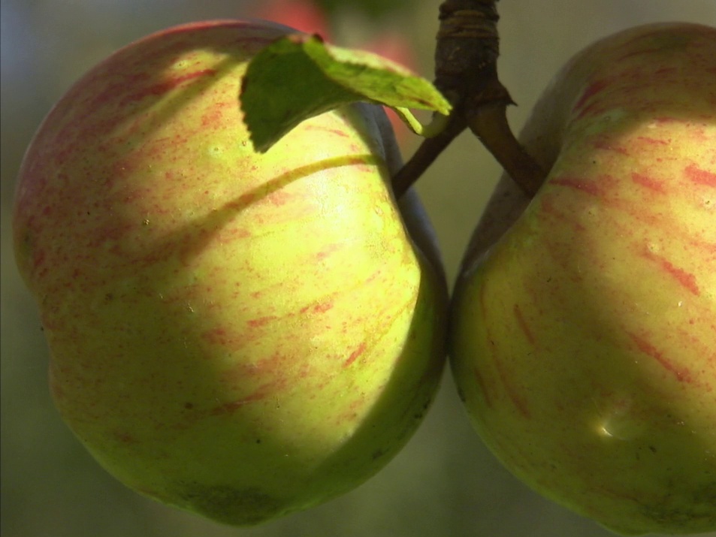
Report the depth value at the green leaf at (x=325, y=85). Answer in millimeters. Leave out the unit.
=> 181
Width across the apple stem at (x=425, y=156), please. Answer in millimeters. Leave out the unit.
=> 4
